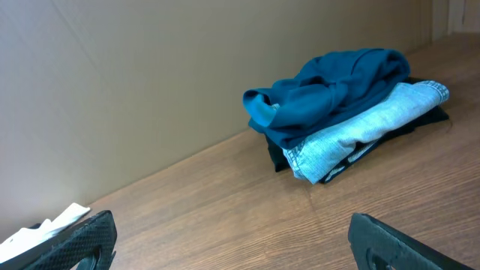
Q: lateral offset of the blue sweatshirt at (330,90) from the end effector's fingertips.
Right: 0.139 m.
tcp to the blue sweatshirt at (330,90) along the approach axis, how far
Around 0.292 m.
